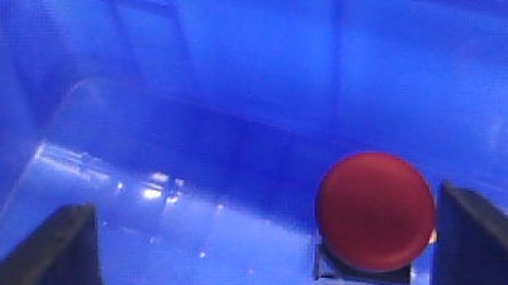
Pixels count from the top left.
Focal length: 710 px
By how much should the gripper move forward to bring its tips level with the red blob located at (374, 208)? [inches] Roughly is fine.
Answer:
About 4 in
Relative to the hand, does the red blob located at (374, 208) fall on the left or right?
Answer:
Right
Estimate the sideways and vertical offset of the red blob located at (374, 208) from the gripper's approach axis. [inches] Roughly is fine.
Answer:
Right by 1 in, down by 2 in
